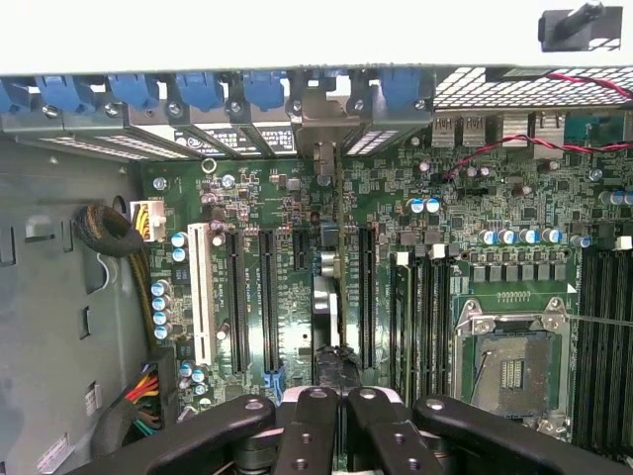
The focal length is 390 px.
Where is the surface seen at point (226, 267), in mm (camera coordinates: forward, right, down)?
(240, -55, 16)

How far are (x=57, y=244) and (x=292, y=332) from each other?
0.454ft

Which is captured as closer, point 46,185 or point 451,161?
point 46,185

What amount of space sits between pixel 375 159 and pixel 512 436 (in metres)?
0.178

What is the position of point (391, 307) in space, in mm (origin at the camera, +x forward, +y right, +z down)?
(246, 48, 41)

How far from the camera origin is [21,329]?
145 millimetres

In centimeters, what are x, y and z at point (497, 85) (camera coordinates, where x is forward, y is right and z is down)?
(16.0, 7.6, -6.5)

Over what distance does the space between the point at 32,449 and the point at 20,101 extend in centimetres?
12.9

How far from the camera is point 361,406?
0.105 m

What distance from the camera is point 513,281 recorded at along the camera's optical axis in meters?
0.247

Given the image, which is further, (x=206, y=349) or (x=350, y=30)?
(x=206, y=349)

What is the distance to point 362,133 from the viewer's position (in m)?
0.148

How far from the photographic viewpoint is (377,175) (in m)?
0.240

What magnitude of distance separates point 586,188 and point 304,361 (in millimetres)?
210

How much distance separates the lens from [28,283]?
5.89 inches

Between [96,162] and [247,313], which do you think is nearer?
[96,162]

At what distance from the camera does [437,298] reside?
0.811 ft

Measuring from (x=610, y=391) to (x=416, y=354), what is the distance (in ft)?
0.439

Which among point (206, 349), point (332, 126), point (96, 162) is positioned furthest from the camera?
point (206, 349)

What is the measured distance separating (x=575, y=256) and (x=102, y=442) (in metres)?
0.289

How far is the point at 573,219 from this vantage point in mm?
245

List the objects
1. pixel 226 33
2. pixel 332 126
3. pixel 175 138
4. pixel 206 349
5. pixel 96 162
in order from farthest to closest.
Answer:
pixel 206 349 → pixel 96 162 → pixel 175 138 → pixel 332 126 → pixel 226 33

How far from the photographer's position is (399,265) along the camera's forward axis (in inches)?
9.07
